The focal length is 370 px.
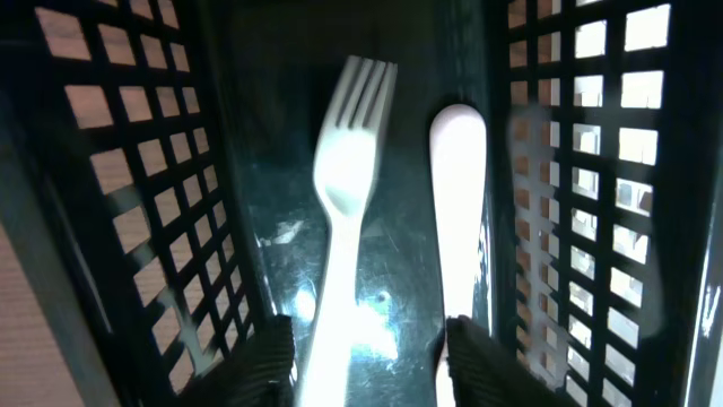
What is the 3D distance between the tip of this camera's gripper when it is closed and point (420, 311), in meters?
0.076

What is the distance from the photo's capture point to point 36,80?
6.0 cm

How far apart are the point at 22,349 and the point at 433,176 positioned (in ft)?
0.605

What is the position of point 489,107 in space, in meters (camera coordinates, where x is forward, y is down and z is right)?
(0.140, -0.037, 0.048)

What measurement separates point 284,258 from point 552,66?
116 mm

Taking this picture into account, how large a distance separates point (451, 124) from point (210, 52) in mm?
89

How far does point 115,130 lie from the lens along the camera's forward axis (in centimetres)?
7.7

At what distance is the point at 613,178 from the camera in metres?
0.092

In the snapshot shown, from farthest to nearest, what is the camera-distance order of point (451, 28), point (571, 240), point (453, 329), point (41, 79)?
point (451, 28) → point (571, 240) → point (453, 329) → point (41, 79)

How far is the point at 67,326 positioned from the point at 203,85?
0.085m

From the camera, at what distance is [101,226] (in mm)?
69

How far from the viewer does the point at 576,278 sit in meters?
0.114

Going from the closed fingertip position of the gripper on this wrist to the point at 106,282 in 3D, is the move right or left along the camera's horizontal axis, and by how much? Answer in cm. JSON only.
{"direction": "left", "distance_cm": 4.7}

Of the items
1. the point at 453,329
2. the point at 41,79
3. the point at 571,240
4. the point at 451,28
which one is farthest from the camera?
the point at 451,28

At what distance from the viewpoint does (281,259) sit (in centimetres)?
15.1

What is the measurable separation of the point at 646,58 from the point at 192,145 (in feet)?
0.385

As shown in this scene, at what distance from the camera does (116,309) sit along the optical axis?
7.0 centimetres

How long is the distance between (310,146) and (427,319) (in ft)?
0.307

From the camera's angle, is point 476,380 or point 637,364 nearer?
point 476,380

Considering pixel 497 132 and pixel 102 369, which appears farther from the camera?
pixel 497 132

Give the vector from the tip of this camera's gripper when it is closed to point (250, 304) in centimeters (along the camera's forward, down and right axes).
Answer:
(4.4, 0.5, -4.2)

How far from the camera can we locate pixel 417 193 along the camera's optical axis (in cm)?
14.9

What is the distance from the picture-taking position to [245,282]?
0.456 ft

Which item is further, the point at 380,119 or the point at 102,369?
the point at 380,119

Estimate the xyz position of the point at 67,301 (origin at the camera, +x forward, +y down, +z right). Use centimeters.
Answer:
(6.1, 1.6, -5.0)

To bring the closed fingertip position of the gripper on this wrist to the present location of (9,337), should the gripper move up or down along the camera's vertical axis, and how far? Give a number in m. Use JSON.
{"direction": "down", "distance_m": 0.021}

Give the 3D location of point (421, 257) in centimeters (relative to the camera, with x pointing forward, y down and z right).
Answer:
(15.8, 2.3, 2.5)
